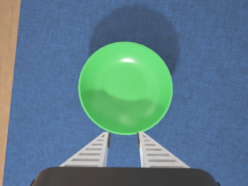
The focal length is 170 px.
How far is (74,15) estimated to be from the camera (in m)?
0.28

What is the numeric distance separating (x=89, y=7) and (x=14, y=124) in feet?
0.88

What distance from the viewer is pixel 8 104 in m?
1.26

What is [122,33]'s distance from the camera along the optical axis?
278mm

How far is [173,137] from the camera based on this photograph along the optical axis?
30.5 centimetres

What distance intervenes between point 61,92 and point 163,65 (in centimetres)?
18.6

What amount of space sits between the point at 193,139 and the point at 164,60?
146mm

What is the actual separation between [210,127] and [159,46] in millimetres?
161

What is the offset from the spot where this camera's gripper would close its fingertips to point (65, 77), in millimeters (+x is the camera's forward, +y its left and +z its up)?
(152, 106, 65)

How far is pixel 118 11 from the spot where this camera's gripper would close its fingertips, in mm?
206

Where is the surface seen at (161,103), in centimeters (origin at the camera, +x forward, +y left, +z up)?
(27.2, -5.9, -1.7)

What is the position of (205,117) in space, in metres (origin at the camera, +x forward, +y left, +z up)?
(0.292, -0.136, -0.040)

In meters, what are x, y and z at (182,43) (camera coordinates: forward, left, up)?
(0.273, -0.092, 0.078)

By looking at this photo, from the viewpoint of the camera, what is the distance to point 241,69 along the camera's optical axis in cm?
27.2

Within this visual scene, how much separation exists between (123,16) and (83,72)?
11.0 cm

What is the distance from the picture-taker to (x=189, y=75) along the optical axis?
28.1 cm

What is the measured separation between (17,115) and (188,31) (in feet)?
1.13

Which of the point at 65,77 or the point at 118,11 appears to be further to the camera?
the point at 65,77

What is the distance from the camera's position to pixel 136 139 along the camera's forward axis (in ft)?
1.03

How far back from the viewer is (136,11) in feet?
0.89

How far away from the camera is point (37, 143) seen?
0.34 m
